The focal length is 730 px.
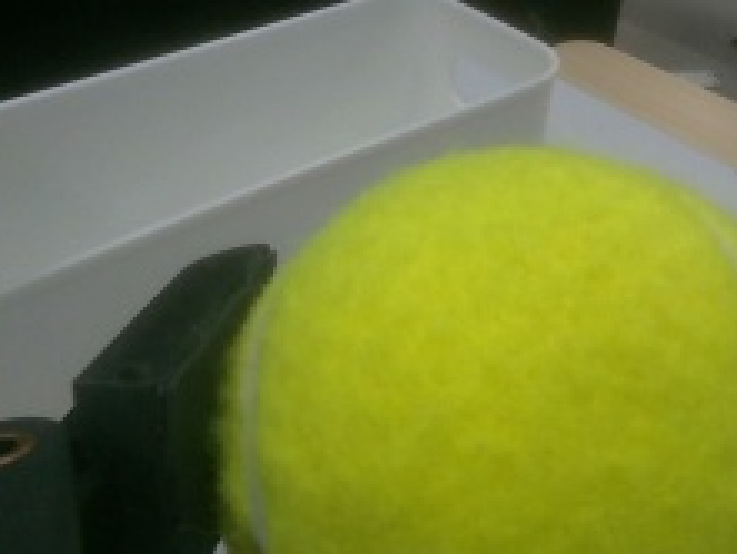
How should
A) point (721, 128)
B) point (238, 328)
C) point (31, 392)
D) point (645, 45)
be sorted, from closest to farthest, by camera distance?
1. point (238, 328)
2. point (31, 392)
3. point (721, 128)
4. point (645, 45)

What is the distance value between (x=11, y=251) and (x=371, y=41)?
6.22 inches

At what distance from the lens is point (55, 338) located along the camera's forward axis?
0.631 feet

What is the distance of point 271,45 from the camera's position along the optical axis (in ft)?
0.92

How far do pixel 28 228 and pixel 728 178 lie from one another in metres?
0.31

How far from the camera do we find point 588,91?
18.12 inches

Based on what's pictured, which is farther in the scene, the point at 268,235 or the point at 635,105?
the point at 635,105

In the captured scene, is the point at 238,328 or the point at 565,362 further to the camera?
the point at 238,328

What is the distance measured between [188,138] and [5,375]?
0.389 feet

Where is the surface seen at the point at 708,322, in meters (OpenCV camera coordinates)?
(0.026, 0.003, 0.052)

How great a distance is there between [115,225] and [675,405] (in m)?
0.26

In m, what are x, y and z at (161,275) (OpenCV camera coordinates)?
(-0.054, -0.001, 0.199)

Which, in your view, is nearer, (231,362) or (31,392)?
(231,362)

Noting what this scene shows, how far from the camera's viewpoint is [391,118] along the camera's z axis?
12.86 inches

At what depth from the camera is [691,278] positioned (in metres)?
0.05

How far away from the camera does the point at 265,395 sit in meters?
0.06

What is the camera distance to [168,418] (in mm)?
61

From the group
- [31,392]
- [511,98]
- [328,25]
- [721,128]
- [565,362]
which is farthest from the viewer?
[721,128]

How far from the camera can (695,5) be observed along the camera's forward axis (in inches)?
79.45

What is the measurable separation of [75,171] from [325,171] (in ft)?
0.34

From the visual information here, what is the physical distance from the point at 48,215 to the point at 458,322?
241 millimetres

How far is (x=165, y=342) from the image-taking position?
0.07 m

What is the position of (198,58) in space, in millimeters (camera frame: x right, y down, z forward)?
(-61, -79, 267)
